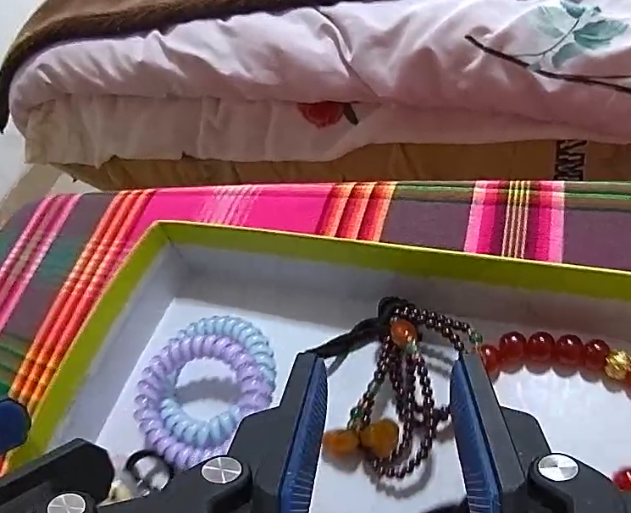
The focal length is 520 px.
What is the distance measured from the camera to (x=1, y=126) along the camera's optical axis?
75.9cm

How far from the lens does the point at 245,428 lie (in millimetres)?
97

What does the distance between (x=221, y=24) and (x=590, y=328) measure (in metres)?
0.505

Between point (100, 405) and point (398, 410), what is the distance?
125mm

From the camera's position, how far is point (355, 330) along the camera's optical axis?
0.615ft

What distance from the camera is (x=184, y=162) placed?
2.078ft

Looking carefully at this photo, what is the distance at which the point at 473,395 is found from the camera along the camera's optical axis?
99mm

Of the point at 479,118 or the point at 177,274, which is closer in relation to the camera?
the point at 177,274

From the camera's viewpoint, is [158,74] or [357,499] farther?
[158,74]

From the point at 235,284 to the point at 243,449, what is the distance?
13.4 centimetres

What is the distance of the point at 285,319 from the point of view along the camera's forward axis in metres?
0.206

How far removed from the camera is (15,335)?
257 mm

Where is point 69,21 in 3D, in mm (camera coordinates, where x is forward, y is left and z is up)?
(587, 337, 303)

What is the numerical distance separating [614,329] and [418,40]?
35.2 cm

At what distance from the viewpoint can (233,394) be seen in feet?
0.631

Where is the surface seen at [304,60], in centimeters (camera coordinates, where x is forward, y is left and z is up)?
(48.2, 1.4, 18.9)

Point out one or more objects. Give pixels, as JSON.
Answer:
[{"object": "dark bead strand", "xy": [406, 392]}, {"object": "red bead bracelet", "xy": [605, 365]}]
